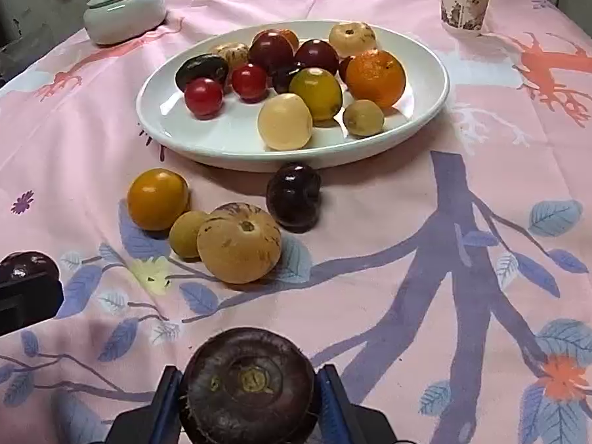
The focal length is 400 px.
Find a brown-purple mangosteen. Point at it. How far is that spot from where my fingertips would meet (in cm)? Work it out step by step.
Where the fingertips would meet: at (256, 386), depth ≈ 12.9 cm
Brown-purple mangosteen: at (249, 398), depth ≈ 10.4 cm
Forward = object depth - fingertip depth = 10.4 - 12.9 = -2.5 cm
Right of the fingertips ≈ -0.2 cm
Down from the fingertips ≈ -0.4 cm
Distance = sqrt(forward^2 + right^2 + down^2) = sqrt((-2.5)^2 + (-0.2)^2 + (-0.4)^2) = 2.5 cm
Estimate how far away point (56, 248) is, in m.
0.256
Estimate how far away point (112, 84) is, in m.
0.421
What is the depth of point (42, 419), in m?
0.178
